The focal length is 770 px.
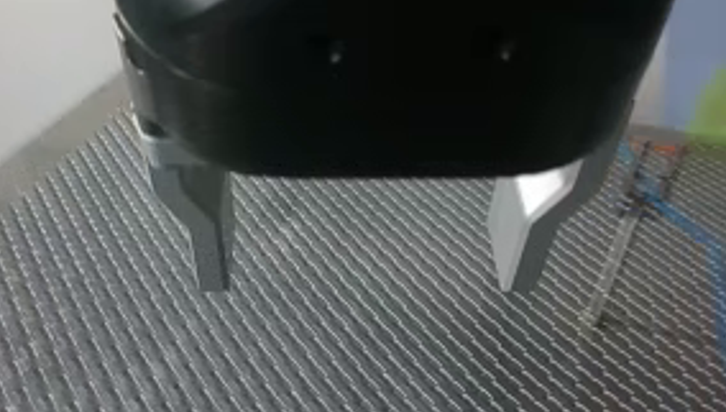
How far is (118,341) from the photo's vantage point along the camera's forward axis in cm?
57.7

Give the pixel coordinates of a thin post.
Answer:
[614,254]

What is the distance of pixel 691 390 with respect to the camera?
601mm

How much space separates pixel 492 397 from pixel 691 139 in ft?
1.749

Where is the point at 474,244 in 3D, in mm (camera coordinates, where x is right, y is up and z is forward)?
(103, -36, 734)

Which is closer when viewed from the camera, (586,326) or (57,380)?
(57,380)

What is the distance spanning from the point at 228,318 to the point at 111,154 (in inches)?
11.39

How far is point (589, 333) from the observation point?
0.642 meters

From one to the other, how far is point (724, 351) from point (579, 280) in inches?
4.97

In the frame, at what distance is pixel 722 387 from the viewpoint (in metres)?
0.606

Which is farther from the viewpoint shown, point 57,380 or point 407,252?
point 407,252

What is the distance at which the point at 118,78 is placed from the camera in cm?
96.0

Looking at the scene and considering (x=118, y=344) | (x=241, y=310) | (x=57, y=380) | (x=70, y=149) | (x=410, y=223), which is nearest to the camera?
(x=57, y=380)

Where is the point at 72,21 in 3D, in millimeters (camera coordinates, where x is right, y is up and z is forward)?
(-599, 380, 1590)

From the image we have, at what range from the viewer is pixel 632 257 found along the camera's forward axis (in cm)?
74.0

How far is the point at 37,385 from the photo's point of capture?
0.532 meters

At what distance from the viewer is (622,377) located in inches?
23.77

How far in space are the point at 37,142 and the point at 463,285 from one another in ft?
1.564
